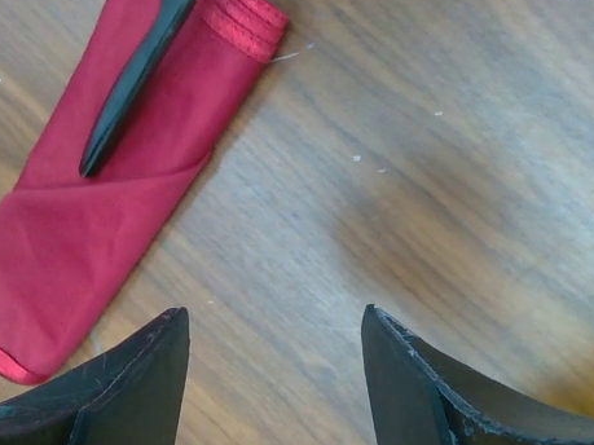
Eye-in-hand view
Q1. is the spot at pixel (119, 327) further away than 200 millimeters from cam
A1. Yes

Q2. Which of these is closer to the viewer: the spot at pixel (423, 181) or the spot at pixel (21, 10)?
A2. Closer: the spot at pixel (423, 181)

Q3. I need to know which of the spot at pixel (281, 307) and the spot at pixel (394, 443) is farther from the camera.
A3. That would be the spot at pixel (281, 307).

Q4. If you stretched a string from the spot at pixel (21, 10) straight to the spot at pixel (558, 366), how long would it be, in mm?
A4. My estimate is 311 millimeters.

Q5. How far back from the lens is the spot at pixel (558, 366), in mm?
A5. I'd say 209 millimeters.

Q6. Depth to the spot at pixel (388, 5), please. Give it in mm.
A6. Roughly 215 millimeters from the viewpoint.

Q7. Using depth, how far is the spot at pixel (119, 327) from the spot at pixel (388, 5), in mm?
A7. About 207 millimeters.

